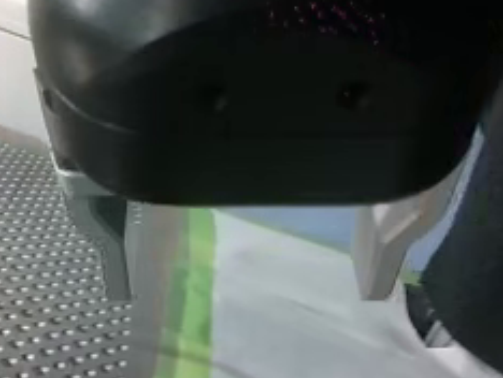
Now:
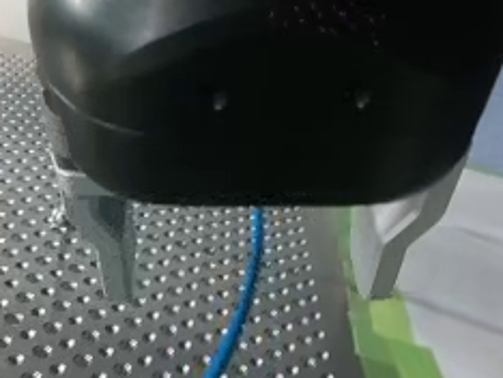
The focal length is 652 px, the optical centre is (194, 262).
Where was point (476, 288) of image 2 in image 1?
[290, 358]
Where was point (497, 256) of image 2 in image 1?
[321, 327]
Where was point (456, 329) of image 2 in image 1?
out of view
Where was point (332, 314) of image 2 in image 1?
out of view
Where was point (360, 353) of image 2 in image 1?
out of view
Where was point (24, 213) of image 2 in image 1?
out of view
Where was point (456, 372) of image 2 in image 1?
out of view
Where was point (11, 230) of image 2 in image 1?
out of view
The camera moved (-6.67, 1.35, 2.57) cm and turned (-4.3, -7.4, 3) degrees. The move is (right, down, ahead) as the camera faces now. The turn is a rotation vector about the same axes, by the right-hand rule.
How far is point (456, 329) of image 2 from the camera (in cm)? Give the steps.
Match in image 1: out of view, so can't triangulate
Depth: about 44.8 cm
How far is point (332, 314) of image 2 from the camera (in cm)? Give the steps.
Match in image 1: out of view, so can't triangulate
Depth: about 41.7 cm
